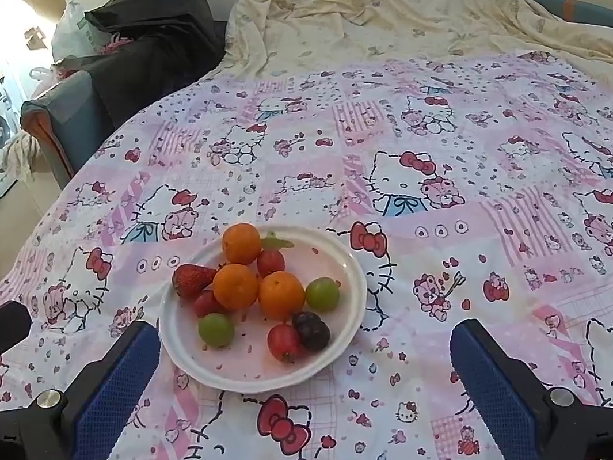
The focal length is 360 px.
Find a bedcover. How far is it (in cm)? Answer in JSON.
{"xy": [506, 191], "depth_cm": 37.5}
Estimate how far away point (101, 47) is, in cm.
97.9
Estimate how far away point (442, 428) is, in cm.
20.7
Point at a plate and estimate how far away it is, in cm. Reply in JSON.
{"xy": [240, 368], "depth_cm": 29.0}
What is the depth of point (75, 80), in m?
0.568
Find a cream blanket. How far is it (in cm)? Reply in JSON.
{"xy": [448, 9], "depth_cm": 113.3}
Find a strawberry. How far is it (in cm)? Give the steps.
Position in the image: (189, 280)
Edges: (188, 300), (196, 265)
Size in pixels = √((196 − 188)² + (300 − 265)²) = 36 px
True size ≈ 3.6 cm
Depth = focal length × true size ÷ size in pixels = 360 × 3.6 ÷ 36 = 36.0 cm
